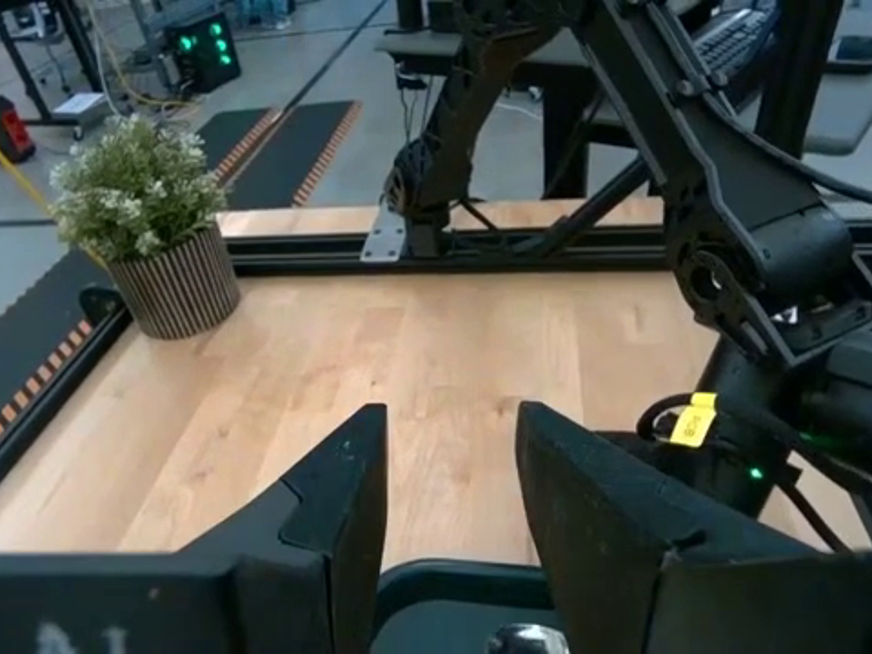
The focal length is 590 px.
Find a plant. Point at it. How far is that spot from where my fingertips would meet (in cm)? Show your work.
Where the fingertips would meet: at (453, 435), depth ~ 11.0 cm
Plant: at (142, 193), depth ~ 58.3 cm
Ahead = object depth - fingertip depth = 58.3 - 11.0 = 47.3 cm
Right of the fingertips ~ -26.5 cm
Down from the fingertips ~ -15.8 cm
Straight-line distance = sqrt(ahead**2 + right**2 + down**2) = sqrt(47.3**2 + (-26.5)**2 + (-15.8)**2) = 56.5 cm
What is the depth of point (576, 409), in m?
0.53
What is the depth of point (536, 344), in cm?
59.9
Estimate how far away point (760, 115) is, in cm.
55.7
